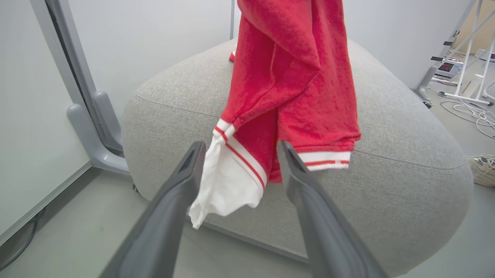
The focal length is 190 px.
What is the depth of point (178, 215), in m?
0.073
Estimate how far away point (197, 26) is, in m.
0.904
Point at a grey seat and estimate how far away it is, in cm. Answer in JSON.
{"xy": [401, 192], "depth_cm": 21.1}
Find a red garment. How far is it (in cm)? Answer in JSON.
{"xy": [291, 102], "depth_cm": 16.8}
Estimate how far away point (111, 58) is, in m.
0.507
